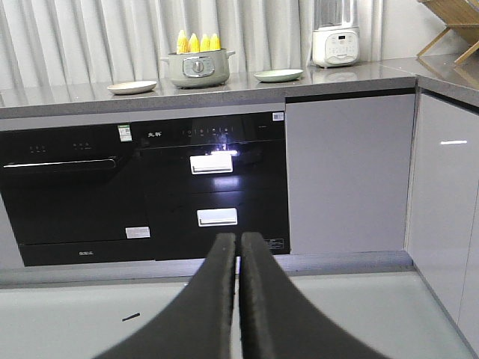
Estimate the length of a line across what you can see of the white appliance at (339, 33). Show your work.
True size ≈ 20.2 cm
Edges: (313, 33), (358, 33)
Apparent size = 358 - 313 = 45 px
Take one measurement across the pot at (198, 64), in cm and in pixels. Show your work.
True size ≈ 12.4 cm
Edges: (197, 52), (200, 86)
Apparent size = √((200 - 197)² + (86 - 52)²) = 34 px
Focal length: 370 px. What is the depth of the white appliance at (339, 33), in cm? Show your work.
Distance = focal length · true size / apparent size = 370 · 20.2 / 45 = 166.1 cm
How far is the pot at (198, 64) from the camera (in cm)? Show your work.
Distance = focal length · true size / apparent size = 370 · 12.4 / 34 = 134.9 cm
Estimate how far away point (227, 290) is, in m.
0.083
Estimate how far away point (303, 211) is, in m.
1.518
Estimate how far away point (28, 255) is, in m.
1.650
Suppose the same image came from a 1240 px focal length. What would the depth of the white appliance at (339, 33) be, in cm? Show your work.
Distance = focal length · true size / apparent size = 1240 · 20.2 / 45 = 556.6 cm
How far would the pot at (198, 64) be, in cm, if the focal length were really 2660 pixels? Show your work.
Distance = focal length · true size / apparent size = 2660 · 12.4 / 34 = 970.1 cm
